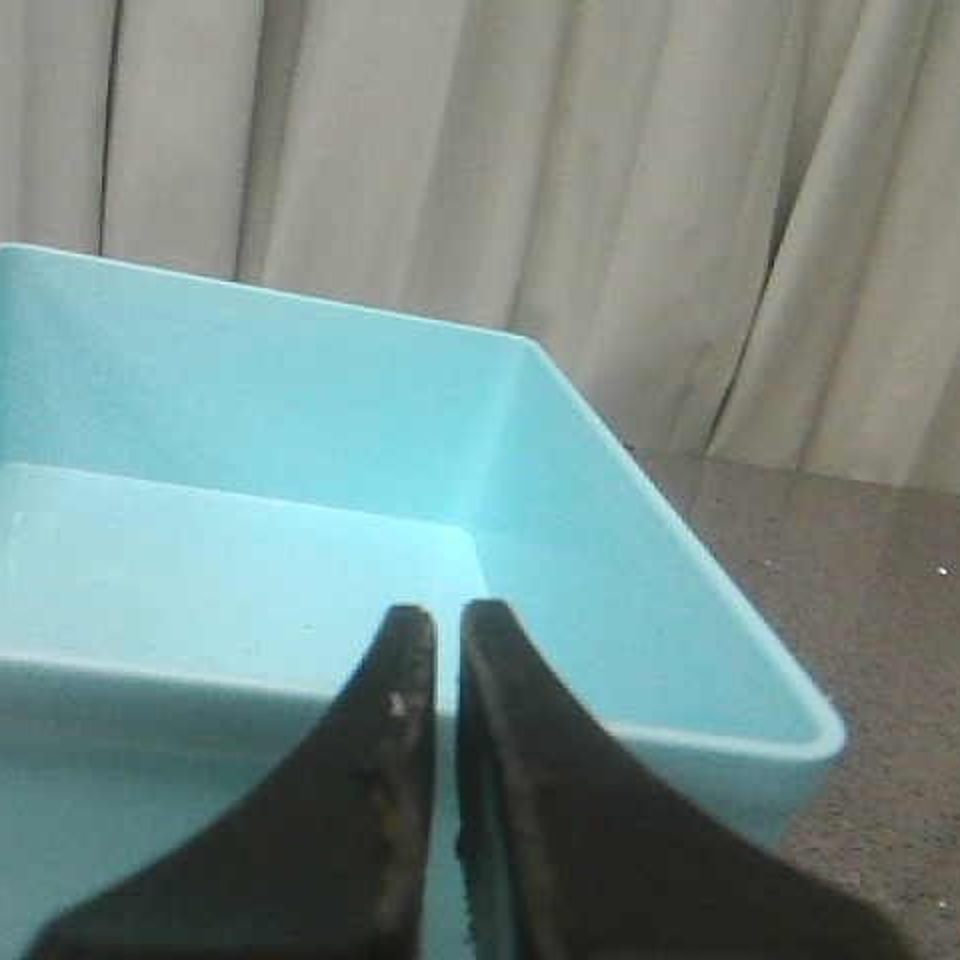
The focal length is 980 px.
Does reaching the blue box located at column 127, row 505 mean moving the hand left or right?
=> Hmm, left.
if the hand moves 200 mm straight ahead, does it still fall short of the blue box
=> yes
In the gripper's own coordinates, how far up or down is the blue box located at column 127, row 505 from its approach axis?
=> The gripper should go 110 mm down.
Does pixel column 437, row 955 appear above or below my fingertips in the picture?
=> In the picture, pixel column 437, row 955 is below the fingertips.
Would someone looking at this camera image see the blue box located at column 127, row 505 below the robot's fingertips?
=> No.
